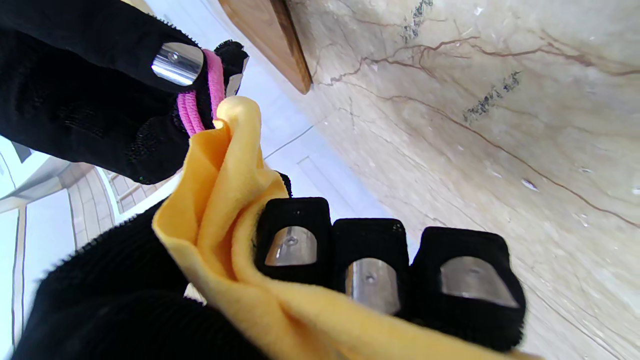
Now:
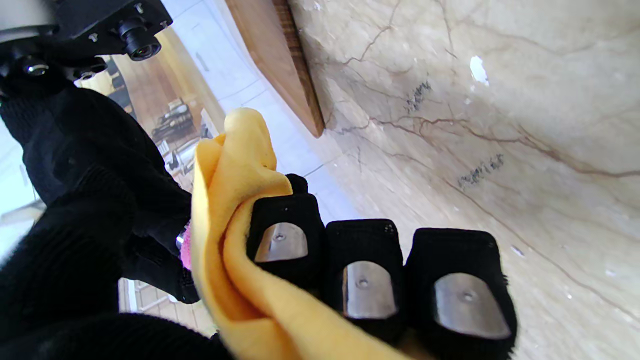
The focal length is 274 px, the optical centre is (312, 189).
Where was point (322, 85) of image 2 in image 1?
[306, 29]
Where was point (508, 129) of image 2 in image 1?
[527, 37]
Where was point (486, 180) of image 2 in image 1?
[497, 108]
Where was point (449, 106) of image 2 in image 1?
[456, 22]
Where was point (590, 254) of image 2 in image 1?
[617, 173]
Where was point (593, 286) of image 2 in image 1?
[615, 210]
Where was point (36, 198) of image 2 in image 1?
[15, 188]
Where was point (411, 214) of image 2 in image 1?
[410, 163]
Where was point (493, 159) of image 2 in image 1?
[507, 79]
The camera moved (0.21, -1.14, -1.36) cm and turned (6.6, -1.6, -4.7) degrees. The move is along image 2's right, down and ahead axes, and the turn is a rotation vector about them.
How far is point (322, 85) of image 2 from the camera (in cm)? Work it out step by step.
In image 1: (306, 29)
Lens distortion: small
Corrected for the turn = (306, 29) rotated by (-6.6, 1.6, 4.7) degrees = (325, 69)
Disparity in y = 69 − 85 = -16 px
Pixels from centre = 69 − 189 = -120 px
Depth = (focal length × move down − pixels from centre × move ahead) ÷ disparity = (274 × (-1.14) − (-120) × (-1.36)) ÷ (-16) = (-312.36 − 163.2) ÷ (-16) = -475.56 ÷ (-16) = 29.7 cm
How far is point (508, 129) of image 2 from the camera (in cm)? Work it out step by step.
In image 1: (527, 37)
Lens distortion: small
Corrected for the turn = (527, 37) rotated by (-6.6, 1.6, 4.7) degrees = (538, 91)
Disparity in y = 91 − 129 = -38 px
Pixels from centre = 91 − 189 = -98 px
Depth = (focal length × move down − pixels from centre × move ahead) ÷ disparity = (274 × (-1.14) − (-98) × (-1.36)) ÷ (-38) = (-312.36 − 133.28) ÷ (-38) = -445.64 ÷ (-38) = 11.7 cm
